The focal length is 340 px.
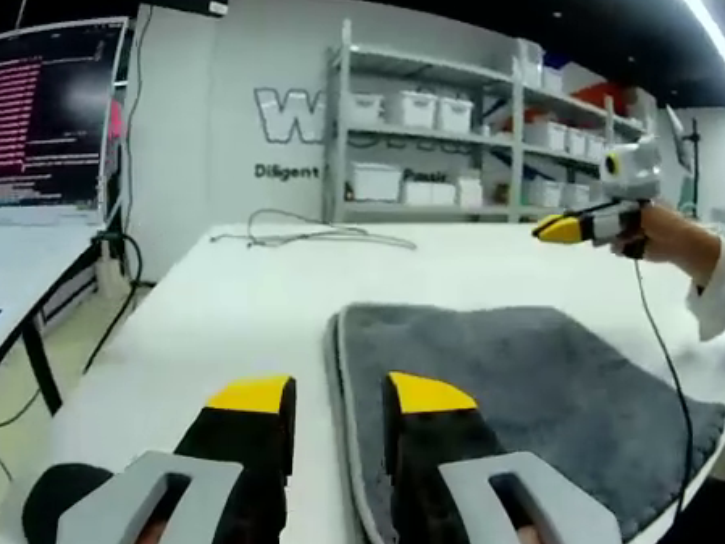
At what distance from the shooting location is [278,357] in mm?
348

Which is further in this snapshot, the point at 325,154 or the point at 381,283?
the point at 325,154

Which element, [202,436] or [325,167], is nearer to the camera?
[202,436]

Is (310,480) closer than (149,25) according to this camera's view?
Yes

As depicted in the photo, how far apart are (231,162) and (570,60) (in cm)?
428.2

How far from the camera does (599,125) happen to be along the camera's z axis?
3.153 meters

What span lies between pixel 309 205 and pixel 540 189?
223.7 centimetres

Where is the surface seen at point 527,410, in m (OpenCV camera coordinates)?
(0.140, 0.121, 0.251)

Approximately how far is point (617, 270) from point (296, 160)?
8.291 ft

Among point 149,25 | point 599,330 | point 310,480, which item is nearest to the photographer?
point 310,480

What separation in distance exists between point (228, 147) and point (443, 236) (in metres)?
2.151

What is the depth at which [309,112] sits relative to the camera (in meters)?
2.627

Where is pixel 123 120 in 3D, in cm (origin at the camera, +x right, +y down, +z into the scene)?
(-183.1, -111.2, 196.4)

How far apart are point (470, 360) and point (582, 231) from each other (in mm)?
186

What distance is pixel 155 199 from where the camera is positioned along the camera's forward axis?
2.238 m

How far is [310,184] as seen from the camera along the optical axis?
9.199ft

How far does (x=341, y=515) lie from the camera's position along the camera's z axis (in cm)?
17.0

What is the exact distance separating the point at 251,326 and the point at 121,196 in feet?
8.104

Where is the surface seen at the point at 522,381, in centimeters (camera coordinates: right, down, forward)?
(15.3, 10.9, 29.3)

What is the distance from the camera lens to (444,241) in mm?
1003

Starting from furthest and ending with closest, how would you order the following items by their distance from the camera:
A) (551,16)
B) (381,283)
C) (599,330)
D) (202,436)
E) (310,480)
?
(551,16)
(381,283)
(599,330)
(310,480)
(202,436)

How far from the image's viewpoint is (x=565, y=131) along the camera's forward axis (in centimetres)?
271.8

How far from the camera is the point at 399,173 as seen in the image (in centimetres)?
259.2
